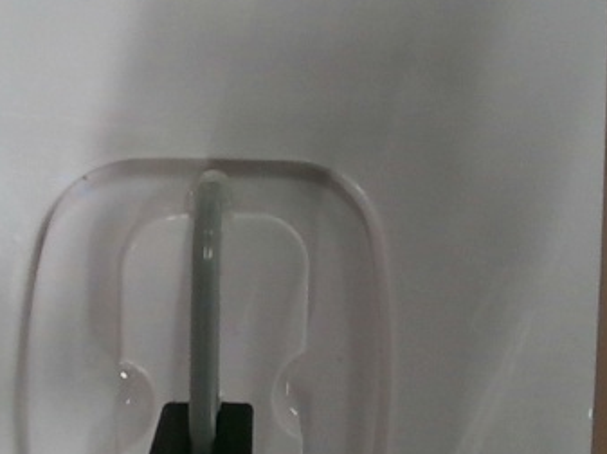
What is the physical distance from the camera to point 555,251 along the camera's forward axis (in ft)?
0.65

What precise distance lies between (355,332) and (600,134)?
85 millimetres

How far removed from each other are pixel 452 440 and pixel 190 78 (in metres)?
0.12

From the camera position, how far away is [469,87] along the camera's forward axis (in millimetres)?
189

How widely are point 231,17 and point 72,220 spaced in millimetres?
67

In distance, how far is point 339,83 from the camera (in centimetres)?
18.7

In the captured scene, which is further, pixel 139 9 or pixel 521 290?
pixel 521 290

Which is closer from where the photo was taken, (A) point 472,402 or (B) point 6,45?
(B) point 6,45

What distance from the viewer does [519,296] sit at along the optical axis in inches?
7.86

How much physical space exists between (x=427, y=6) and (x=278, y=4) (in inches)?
1.55

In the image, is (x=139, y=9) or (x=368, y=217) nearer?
(x=139, y=9)

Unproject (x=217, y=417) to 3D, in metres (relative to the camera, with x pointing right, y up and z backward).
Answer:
(-0.019, -0.041, -0.154)

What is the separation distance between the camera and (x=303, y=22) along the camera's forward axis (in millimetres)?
181

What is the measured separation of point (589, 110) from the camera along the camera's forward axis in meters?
0.19

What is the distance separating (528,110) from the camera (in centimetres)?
19.0

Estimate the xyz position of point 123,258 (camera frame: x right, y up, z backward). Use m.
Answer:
(-0.048, -0.008, -0.182)

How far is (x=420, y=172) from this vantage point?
19.4 cm

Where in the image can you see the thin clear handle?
(206, 283)
